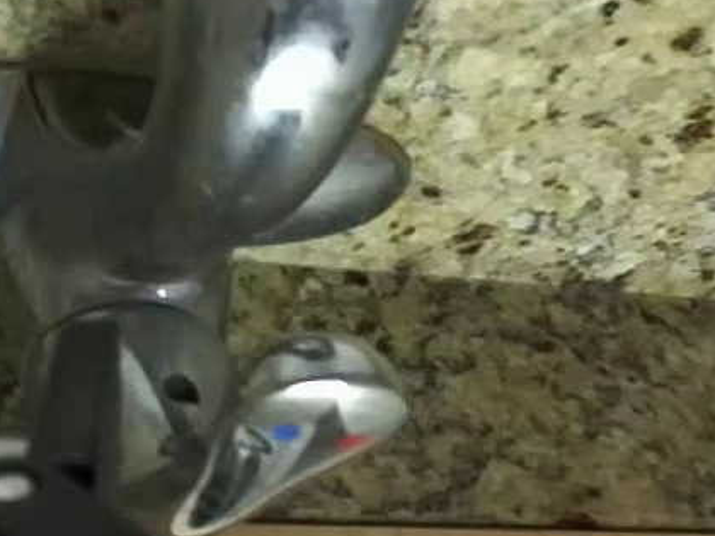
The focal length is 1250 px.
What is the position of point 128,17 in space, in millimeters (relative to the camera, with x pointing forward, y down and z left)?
(268, -55, 50)

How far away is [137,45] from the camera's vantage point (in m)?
0.275

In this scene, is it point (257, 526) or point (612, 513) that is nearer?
point (257, 526)

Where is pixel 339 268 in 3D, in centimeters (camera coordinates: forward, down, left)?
(37.6, 0.0, 0.6)

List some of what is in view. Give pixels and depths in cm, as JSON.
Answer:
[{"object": "chrome faucet", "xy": [245, 68], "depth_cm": 18.5}, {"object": "granite bench", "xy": [681, 84], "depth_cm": 32.6}]

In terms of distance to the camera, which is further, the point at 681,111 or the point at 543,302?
the point at 543,302

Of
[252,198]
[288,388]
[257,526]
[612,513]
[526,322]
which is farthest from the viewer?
[526,322]

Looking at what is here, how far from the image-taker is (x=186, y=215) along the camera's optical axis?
0.719 feet

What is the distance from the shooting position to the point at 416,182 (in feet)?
1.134

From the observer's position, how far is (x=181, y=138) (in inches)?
7.95

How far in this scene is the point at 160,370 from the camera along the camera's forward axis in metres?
0.245

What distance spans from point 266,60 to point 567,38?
0.139 metres

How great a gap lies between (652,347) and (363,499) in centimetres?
11.8

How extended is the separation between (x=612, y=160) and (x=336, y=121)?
17.4cm

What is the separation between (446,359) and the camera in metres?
0.374

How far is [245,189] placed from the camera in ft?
0.668

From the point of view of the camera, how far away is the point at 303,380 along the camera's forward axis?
18.3 centimetres

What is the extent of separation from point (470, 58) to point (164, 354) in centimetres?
11.0
